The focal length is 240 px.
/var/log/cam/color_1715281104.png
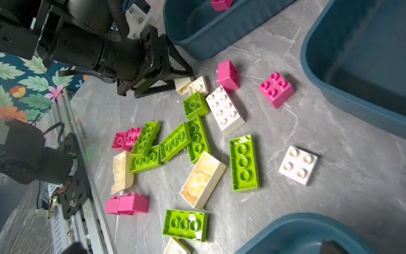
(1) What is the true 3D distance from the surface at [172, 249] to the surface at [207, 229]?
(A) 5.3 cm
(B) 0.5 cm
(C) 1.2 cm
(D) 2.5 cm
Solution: (A)
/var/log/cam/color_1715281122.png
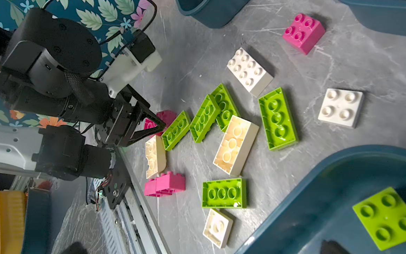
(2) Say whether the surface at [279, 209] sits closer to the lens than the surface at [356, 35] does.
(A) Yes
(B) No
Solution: (A)
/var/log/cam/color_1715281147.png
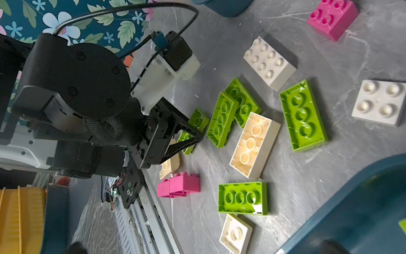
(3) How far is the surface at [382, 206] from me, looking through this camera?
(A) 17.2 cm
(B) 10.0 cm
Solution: (A)
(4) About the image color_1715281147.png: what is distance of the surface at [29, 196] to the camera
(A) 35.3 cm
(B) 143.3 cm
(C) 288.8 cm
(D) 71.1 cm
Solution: (D)
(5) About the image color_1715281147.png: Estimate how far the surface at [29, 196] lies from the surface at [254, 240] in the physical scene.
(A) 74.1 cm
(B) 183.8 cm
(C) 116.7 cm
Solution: (A)
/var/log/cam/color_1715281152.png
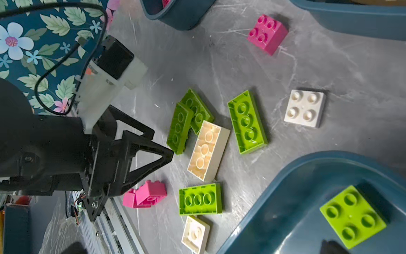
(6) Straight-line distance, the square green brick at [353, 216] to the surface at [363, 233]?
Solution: 1.1 cm
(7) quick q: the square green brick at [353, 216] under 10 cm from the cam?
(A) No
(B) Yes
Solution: (A)
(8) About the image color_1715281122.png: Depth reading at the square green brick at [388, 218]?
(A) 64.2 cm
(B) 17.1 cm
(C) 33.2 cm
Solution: (B)
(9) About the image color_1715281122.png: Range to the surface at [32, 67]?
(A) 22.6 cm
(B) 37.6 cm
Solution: (A)
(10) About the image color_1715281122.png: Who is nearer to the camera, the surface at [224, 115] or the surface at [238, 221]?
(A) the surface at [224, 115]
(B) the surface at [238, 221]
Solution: (B)
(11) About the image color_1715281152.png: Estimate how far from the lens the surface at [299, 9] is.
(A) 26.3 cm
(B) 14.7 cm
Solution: (A)
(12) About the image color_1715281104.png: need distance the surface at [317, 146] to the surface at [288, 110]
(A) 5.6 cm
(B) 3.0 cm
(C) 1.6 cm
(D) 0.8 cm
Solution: (A)
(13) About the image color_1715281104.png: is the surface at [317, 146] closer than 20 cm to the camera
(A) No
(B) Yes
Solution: (A)
